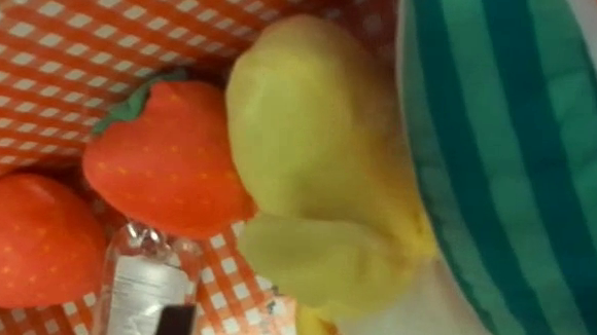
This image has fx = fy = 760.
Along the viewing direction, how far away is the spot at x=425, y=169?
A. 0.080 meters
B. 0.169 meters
B.
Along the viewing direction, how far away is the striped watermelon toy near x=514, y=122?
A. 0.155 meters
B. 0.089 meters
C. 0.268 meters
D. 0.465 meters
A.
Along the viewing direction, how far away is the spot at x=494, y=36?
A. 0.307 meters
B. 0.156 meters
B.
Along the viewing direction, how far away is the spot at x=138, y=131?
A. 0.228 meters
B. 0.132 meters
A.
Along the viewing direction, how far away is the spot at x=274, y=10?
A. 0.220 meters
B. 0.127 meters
A.
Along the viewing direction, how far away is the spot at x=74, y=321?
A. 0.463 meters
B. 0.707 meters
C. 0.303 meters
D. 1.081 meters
C.
